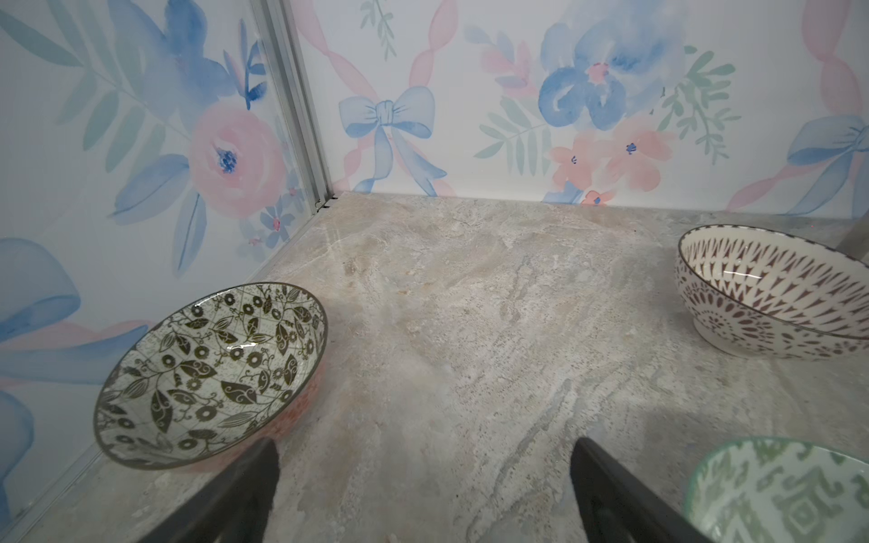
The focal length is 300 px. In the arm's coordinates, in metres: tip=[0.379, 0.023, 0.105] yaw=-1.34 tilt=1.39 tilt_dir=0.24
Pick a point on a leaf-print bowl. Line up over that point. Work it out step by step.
Leaf-print bowl: pixel (224, 363)
Going straight down, the gripper lands: below the image
Error right in the image ≈ -0.146 m
Error up in the image ≈ 0.096 m
Image right, in the arm's axes = (cos(yaw), sin(yaw)) = (cos(-1.34), sin(-1.34)) = (0.229, -0.973)
Image up, in the arm's axes = (-sin(yaw), cos(yaw)) = (0.973, 0.229)
Move = error right × image right + error up × image up = -0.146 × (0.229, -0.973) + 0.096 × (0.973, 0.229) = (0.060, 0.164) m
Target = tip + move = (0.379, 0.023) + (0.060, 0.164) = (0.439, 0.187) m
Distance to move = √(0.060² + 0.164²) = 0.175 m
Lined up already (within 0.02 m)? 0.175 ≥ 0.02, so no
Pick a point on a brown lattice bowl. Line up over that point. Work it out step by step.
Brown lattice bowl: pixel (774, 292)
Going straight down, the gripper lands: below the image
Error right in the image ≈ 0.269 m
Error up in the image ≈ 0.136 m
Image right, in the arm's axes = (cos(yaw), sin(yaw)) = (cos(-1.34), sin(-1.34)) = (0.229, -0.973)
Image up, in the arm's axes = (-sin(yaw), cos(yaw)) = (0.973, 0.229)
Move = error right × image right + error up × image up = 0.269 × (0.229, -0.973) + 0.136 × (0.973, 0.229) = (0.194, -0.231) m
Target = tip + move = (0.379, 0.023) + (0.194, -0.231) = (0.573, -0.208) m
Distance to move = √(0.194² + (-0.231)²) = 0.302 m
Lined up already (within 0.02 m)? 0.302 ≥ 0.02, so no
